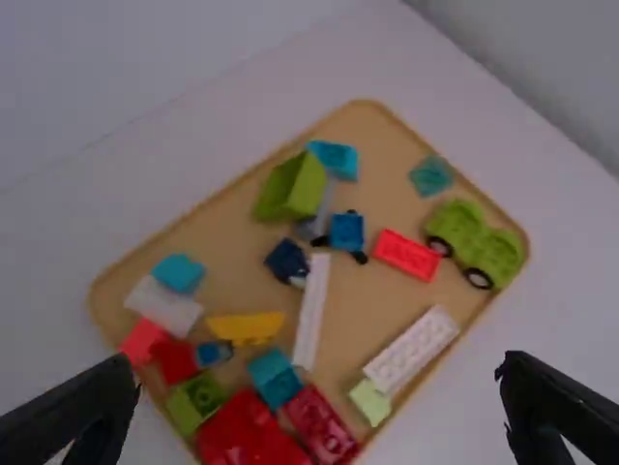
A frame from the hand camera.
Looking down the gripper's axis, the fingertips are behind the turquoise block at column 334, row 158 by 13 inches.
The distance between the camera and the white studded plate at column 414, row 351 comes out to 13 inches.
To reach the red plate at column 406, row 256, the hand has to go right.
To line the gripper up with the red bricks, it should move 2 inches left and 7 inches down.
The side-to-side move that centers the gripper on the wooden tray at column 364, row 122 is 2 inches right.
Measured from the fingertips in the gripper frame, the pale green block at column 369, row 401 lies 2 inches right, 7 inches down and 6 inches forward.
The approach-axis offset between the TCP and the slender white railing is 7 inches.
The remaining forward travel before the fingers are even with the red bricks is 5 inches.
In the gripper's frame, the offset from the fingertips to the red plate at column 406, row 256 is 3 inches right, 4 inches down and 10 inches forward.
